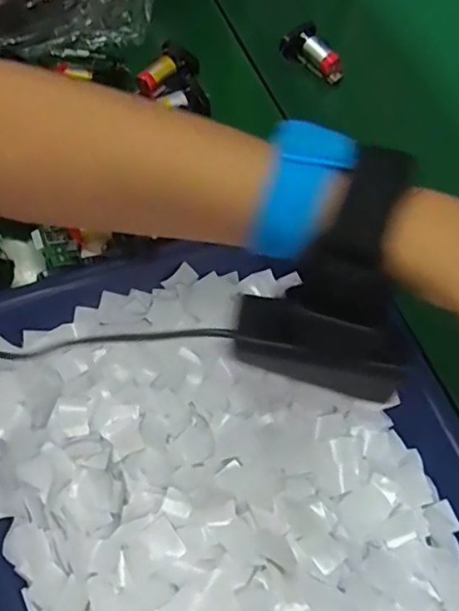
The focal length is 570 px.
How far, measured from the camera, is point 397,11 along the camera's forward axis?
37.43 inches

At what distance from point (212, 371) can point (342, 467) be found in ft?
0.281

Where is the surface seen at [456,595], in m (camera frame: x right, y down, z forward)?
(0.111, 0.143, 0.288)

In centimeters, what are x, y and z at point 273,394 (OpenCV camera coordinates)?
(2.4, 4.9, 31.8)

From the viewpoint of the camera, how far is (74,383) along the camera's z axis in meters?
0.310

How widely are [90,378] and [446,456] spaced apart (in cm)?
19.3

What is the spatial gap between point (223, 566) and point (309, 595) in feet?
0.138

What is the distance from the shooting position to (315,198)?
0.194 metres

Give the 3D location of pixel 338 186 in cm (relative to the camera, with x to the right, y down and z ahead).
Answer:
(3.7, -4.1, 19.7)

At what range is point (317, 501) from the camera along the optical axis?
0.977ft

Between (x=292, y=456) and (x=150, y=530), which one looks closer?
(x=150, y=530)

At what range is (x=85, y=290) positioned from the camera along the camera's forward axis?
0.321 metres

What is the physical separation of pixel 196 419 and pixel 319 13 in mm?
839

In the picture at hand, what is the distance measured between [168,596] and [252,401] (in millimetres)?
105

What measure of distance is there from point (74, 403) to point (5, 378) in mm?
41

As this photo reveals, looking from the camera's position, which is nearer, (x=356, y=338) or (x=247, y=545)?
(x=356, y=338)

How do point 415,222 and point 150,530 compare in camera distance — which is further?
point 150,530

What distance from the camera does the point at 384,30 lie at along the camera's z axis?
3.178 ft

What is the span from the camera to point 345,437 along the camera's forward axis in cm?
31.5

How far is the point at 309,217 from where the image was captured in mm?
196

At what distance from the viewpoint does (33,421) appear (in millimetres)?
302

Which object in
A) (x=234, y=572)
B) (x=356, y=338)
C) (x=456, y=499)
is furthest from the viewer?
(x=456, y=499)

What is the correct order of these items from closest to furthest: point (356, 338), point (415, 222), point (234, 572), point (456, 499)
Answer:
point (415, 222)
point (356, 338)
point (234, 572)
point (456, 499)
